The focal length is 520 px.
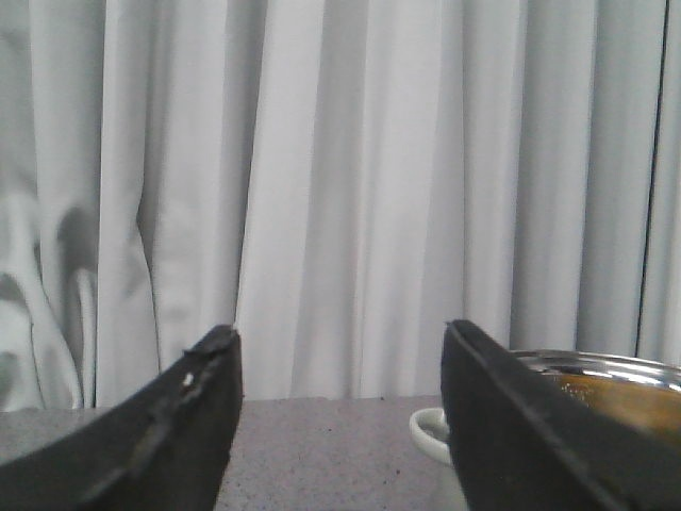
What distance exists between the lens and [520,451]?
0.073 meters

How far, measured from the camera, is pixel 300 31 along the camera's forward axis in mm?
660

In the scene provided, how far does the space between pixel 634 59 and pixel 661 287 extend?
0.358 meters

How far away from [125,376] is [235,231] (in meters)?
0.223

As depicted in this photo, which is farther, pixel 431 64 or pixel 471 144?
pixel 471 144

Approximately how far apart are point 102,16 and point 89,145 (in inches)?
6.15

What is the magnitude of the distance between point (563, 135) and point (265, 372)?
1.794 ft

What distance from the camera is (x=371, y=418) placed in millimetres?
654

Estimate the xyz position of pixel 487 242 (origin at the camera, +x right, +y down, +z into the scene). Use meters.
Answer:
(0.213, 0.011, 0.762)

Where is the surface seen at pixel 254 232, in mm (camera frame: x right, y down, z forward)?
(-112, -2, 677)

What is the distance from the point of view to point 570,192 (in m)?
0.786

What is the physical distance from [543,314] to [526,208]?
0.167 m

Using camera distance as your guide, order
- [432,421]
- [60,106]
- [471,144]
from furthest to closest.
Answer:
1. [471,144]
2. [60,106]
3. [432,421]

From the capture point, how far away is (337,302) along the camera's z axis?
0.720 metres

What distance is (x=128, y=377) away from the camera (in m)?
0.656

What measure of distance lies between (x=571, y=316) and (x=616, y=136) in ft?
0.922

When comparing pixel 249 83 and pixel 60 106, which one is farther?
pixel 249 83

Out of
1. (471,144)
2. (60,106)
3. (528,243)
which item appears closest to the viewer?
(60,106)

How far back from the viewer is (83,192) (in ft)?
2.117

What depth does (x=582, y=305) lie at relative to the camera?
2.746 feet

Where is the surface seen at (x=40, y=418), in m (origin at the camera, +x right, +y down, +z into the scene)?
(-0.345, 0.212, 0.610)

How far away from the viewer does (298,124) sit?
67.0 centimetres

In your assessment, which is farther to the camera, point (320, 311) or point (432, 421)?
point (320, 311)
